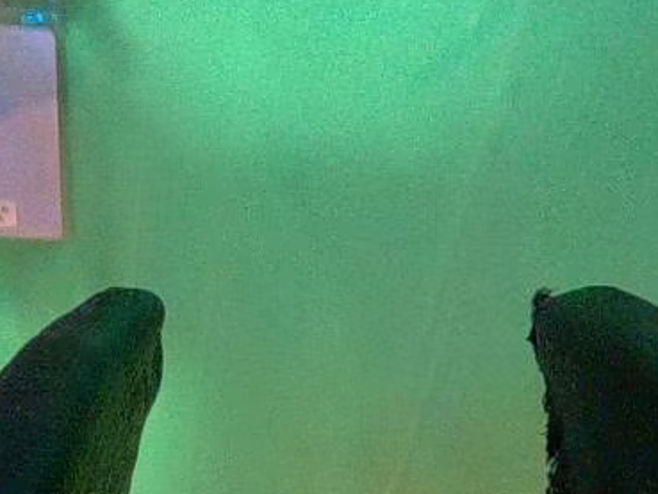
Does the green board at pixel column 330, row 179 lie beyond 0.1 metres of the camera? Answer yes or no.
yes
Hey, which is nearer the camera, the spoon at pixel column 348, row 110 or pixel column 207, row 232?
not found
